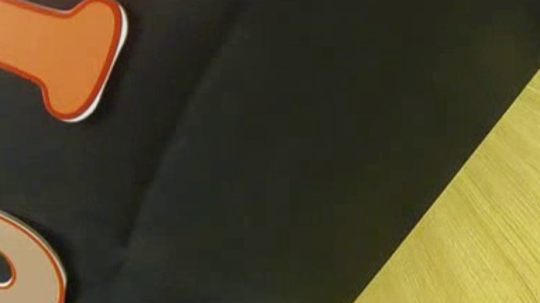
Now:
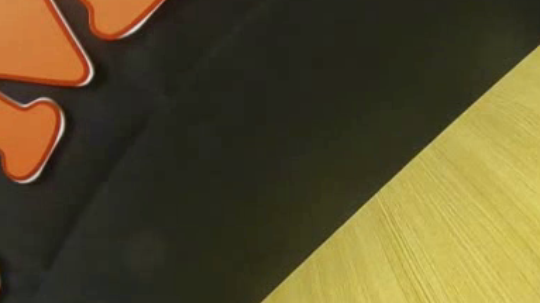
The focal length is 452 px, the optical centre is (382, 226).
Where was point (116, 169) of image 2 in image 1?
[208, 80]
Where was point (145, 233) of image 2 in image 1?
[257, 168]
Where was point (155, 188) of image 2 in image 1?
[266, 100]
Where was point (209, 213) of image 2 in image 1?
[342, 129]
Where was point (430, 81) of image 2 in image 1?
out of view
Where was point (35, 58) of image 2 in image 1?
out of view
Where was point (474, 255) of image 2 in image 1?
out of view
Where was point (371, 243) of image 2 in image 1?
out of view
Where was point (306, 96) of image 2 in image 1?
out of view
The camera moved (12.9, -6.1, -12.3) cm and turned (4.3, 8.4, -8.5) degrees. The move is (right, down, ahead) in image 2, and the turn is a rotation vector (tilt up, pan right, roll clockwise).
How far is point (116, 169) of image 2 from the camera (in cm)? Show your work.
Same point in image 1: (208, 80)
Lens distortion: too large to triangulate
Estimated depth ≈ 44.0 cm
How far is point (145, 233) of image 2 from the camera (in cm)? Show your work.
Same point in image 1: (257, 168)
Lens distortion: too large to triangulate
Estimated depth ≈ 50.5 cm
